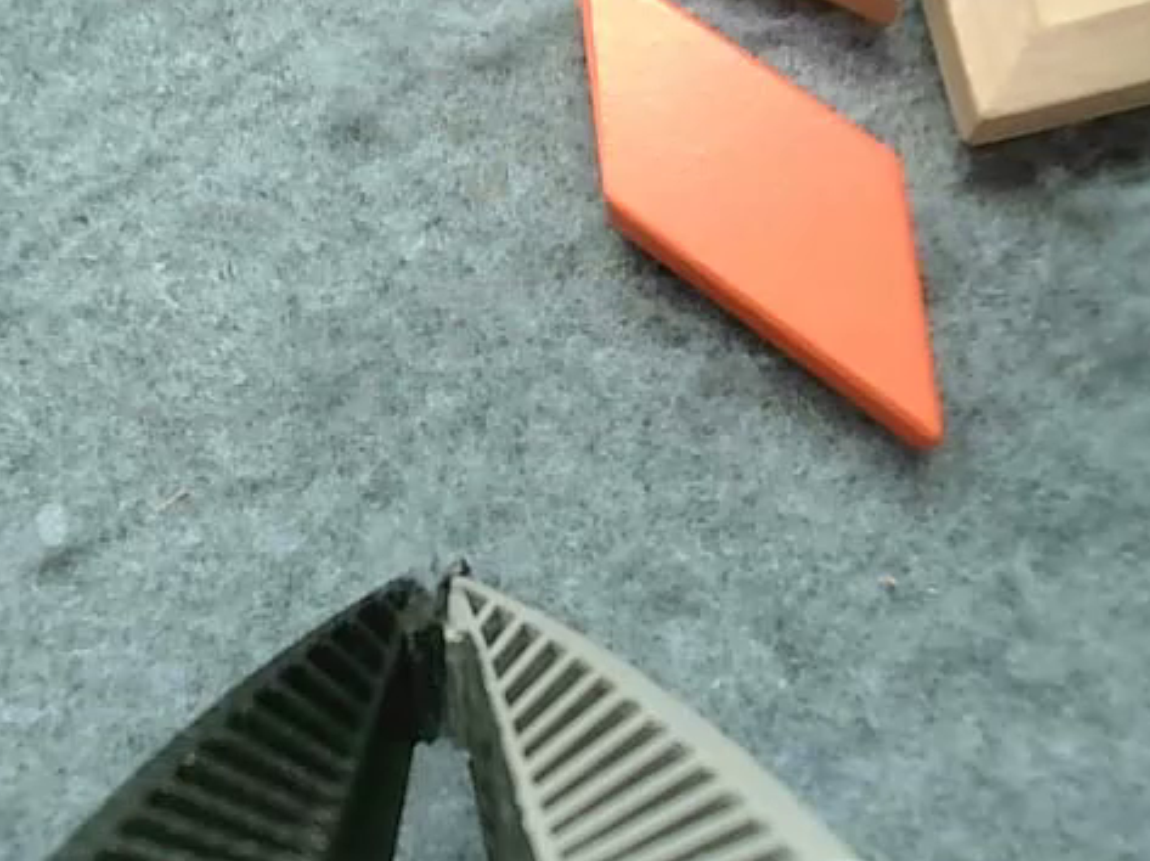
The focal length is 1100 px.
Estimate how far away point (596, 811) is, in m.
0.09
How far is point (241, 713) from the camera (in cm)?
10.5
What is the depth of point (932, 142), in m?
0.14
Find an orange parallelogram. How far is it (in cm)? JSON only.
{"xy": [762, 190], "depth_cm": 13.0}
